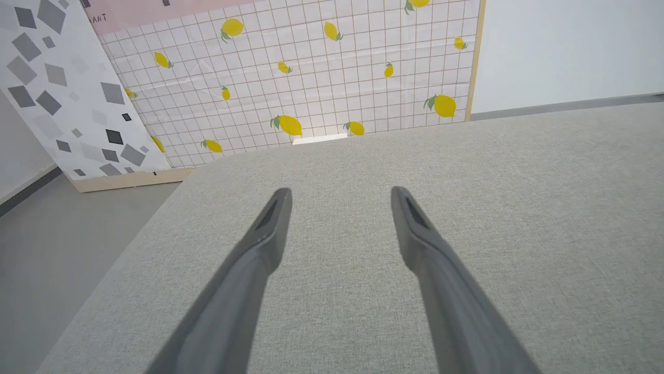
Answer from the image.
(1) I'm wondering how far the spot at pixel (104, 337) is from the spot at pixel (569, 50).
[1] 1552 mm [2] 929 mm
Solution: 1
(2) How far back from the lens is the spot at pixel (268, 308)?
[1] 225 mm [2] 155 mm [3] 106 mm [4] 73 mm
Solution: 1
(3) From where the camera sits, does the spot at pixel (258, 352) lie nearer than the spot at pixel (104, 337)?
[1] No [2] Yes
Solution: 2
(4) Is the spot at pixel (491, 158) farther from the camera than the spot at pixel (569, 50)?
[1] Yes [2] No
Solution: 2
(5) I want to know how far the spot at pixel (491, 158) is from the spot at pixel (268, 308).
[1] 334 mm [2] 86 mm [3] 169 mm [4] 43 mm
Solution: 1
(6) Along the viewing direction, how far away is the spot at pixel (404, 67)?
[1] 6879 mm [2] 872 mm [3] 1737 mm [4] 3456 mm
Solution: 2
